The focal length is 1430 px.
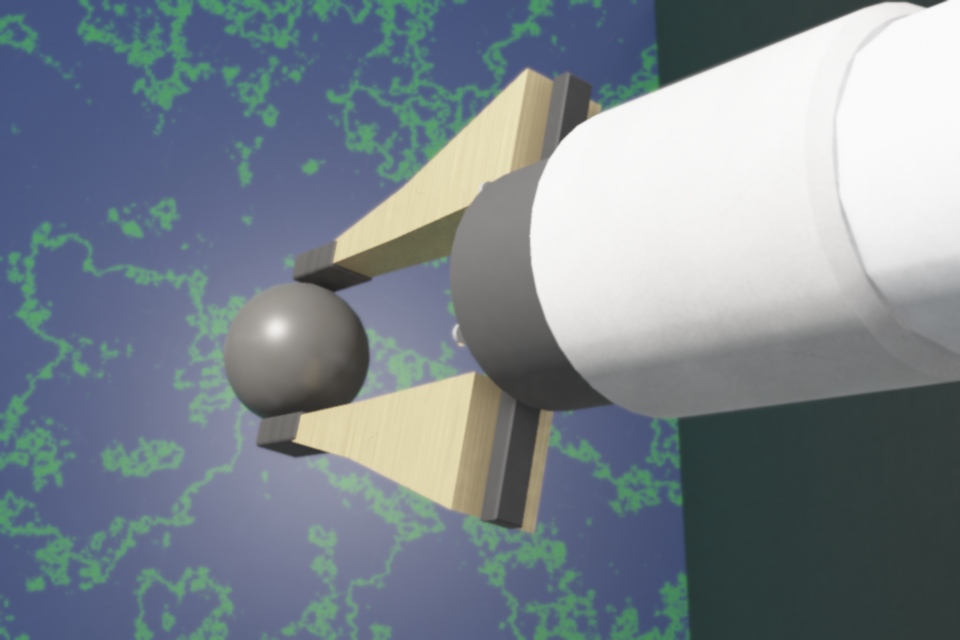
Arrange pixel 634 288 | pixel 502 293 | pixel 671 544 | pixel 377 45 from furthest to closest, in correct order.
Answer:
1. pixel 377 45
2. pixel 671 544
3. pixel 502 293
4. pixel 634 288

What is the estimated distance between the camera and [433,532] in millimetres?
1485

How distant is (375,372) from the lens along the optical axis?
1.52m

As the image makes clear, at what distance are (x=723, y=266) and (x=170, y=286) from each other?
135.1 cm

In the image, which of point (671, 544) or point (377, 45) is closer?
point (671, 544)

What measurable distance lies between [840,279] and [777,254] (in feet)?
0.04

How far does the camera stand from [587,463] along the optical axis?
1.50 metres

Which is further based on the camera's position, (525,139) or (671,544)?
(671,544)

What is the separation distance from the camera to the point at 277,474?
149.8cm

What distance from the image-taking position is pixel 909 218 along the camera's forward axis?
0.22m

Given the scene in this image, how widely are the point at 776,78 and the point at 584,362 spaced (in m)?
0.07

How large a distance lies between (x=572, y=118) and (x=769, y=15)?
0.68m

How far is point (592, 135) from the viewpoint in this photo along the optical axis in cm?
28.0

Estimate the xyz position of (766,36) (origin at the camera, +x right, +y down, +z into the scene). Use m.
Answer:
(0.199, -0.197, 0.994)

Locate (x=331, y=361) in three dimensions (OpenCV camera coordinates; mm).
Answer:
(-42, 12, 405)

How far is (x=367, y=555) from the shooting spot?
1481 millimetres

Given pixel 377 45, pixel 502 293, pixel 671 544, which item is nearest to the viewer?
pixel 502 293

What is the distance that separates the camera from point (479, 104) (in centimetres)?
158.0

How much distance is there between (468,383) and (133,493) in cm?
123.9

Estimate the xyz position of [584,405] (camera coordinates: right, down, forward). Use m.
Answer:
(0.023, 0.019, 0.312)

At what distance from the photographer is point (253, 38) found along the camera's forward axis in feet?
5.24
